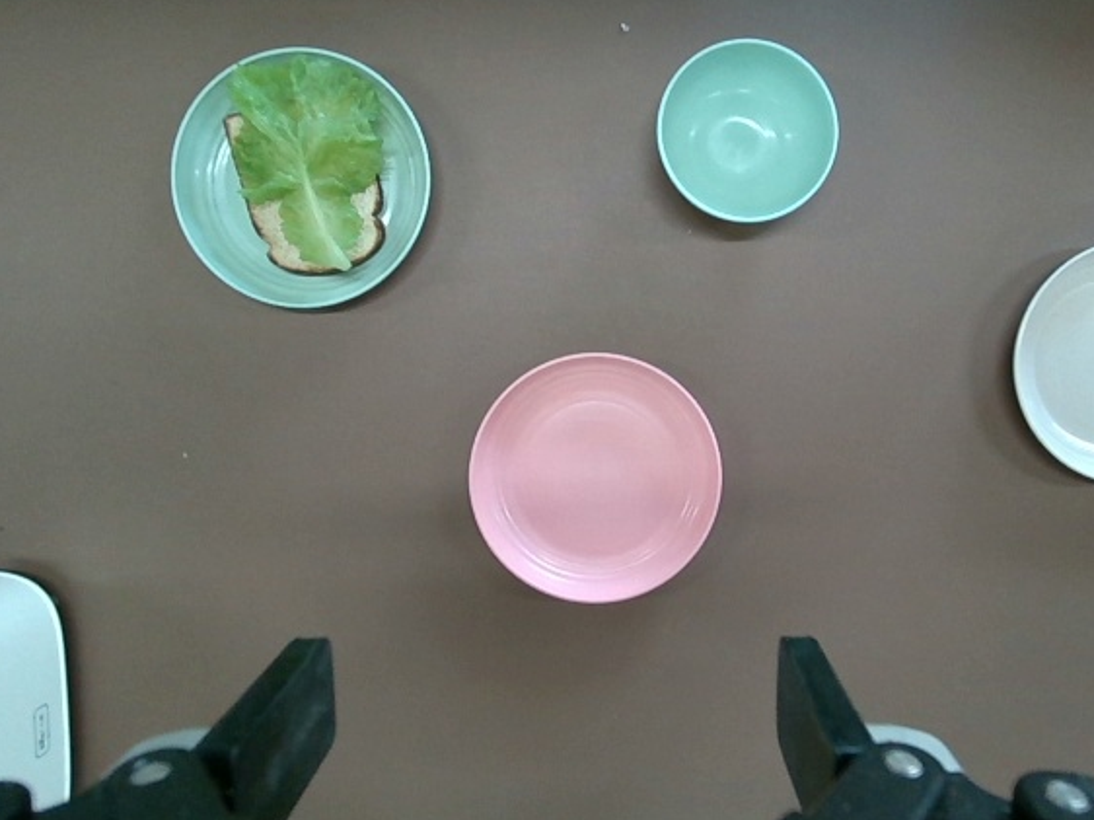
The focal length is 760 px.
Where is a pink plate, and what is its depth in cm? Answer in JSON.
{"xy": [596, 456], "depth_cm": 61.6}
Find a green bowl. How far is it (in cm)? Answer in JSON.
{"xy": [748, 111], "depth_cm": 59.6}
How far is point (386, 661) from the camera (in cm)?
62.0
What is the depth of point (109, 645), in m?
0.615
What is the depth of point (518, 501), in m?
0.616
